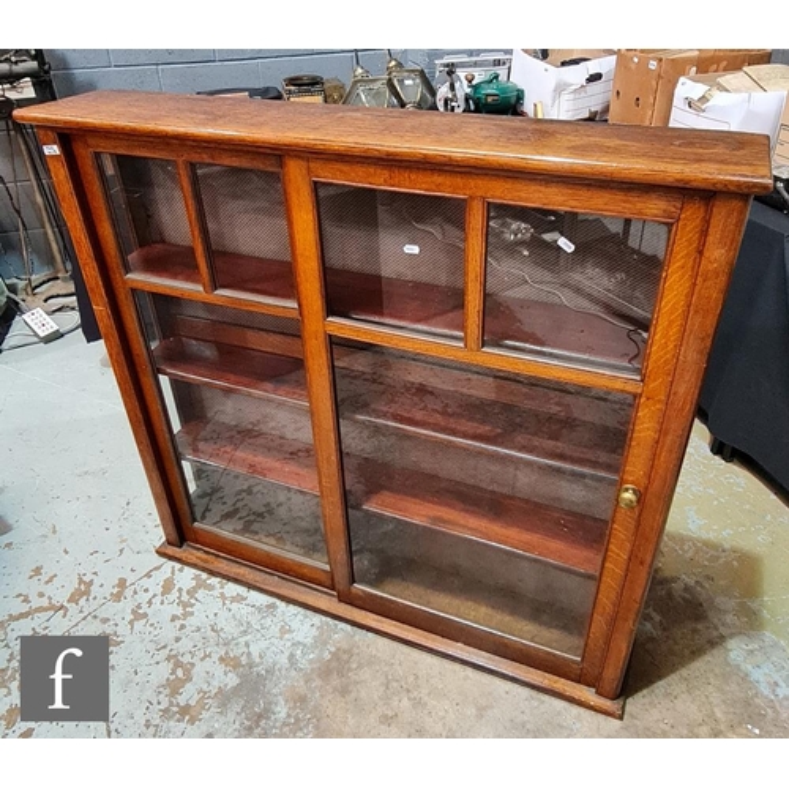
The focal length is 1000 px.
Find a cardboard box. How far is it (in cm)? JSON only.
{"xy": [663, 78], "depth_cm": 256.0}
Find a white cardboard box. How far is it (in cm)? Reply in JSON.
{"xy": [565, 82], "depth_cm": 276.9}
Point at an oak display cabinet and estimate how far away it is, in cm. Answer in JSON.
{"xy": [407, 352], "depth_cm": 188.2}
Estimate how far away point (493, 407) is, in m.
1.896
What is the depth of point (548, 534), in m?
1.909
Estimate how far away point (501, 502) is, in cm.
198.1
